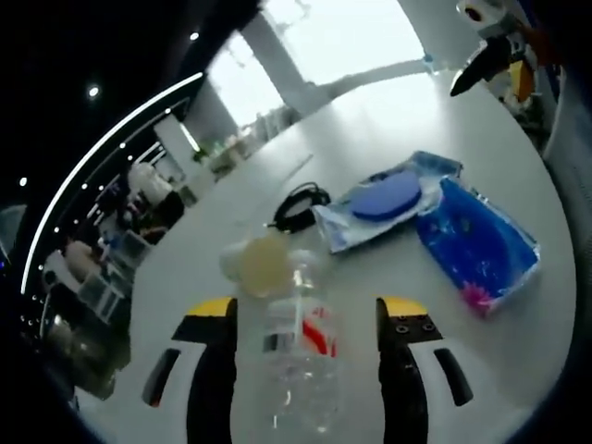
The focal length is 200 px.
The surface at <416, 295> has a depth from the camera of 0.142 m.
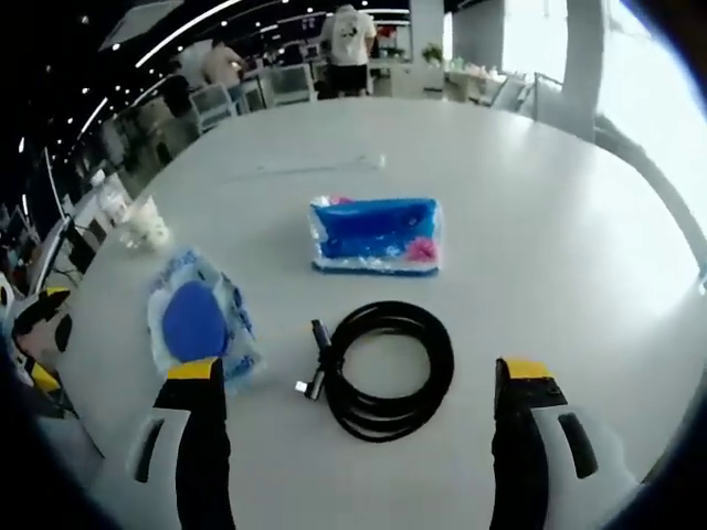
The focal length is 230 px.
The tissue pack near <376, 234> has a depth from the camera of 0.247 m.
